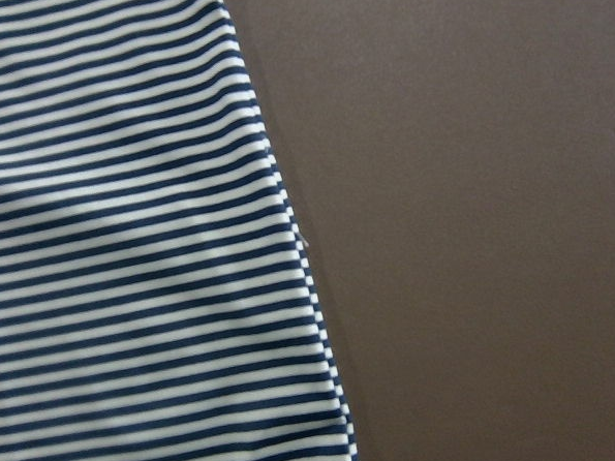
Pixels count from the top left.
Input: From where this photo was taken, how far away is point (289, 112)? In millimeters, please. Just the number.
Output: 172
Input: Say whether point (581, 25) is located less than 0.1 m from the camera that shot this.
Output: no
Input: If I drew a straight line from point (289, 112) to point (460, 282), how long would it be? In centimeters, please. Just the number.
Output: 8.4
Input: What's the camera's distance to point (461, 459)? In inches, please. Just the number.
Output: 6.2
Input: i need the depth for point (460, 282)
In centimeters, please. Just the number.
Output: 16.2
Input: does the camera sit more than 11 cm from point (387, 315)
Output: yes
